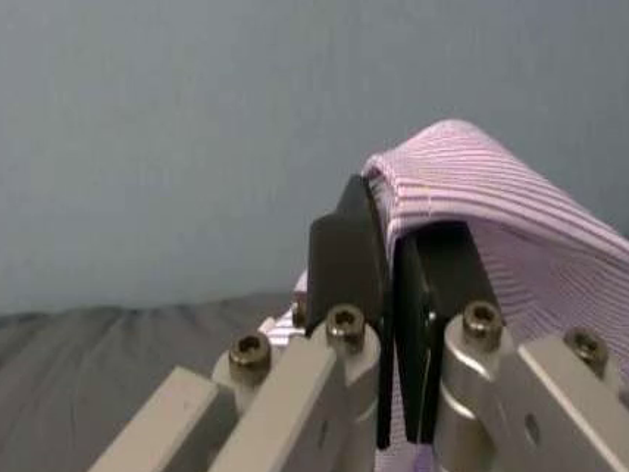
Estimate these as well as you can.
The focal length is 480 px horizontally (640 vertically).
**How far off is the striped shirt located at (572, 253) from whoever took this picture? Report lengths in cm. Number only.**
13.5

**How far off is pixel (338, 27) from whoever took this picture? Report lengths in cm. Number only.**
44.5

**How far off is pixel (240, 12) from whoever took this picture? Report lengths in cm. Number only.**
44.9

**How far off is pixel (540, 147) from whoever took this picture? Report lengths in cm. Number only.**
47.8

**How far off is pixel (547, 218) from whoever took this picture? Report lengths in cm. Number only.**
12.8

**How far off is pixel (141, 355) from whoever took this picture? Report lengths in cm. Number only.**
54.7

